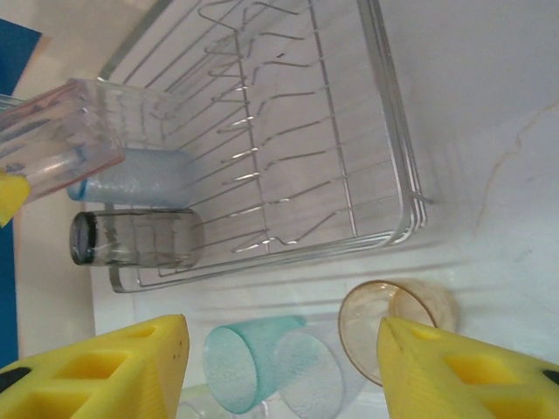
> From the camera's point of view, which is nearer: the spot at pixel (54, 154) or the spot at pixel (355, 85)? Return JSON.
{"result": "spot at pixel (54, 154)"}
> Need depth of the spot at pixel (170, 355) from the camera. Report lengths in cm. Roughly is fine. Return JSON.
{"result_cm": 8}
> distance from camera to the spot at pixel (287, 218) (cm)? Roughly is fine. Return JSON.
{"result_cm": 39}
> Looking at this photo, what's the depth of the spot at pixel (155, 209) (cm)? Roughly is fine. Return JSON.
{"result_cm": 44}
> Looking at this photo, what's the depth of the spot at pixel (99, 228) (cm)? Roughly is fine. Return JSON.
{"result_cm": 37}
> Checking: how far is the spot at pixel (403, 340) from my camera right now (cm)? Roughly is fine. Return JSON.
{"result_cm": 8}
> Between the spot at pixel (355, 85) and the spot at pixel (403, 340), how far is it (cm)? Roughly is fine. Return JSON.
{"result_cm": 30}
